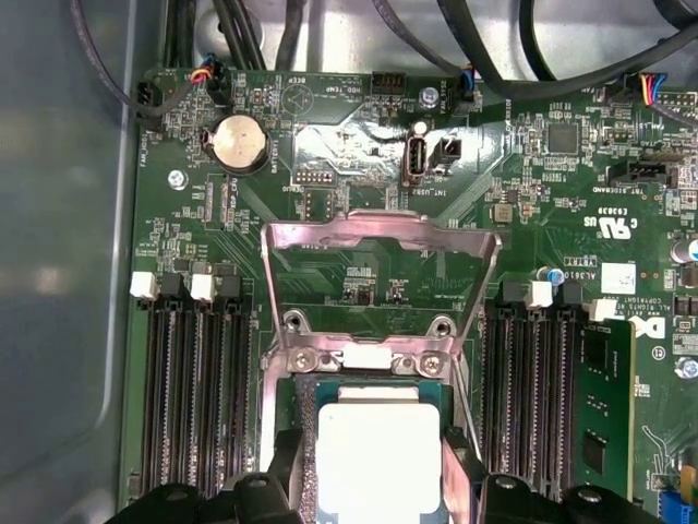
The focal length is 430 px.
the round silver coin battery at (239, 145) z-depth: 16.0 cm
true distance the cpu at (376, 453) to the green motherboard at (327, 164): 10.5 cm
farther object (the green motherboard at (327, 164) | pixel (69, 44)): the green motherboard at (327, 164)
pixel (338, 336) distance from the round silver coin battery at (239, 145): 7.9 cm
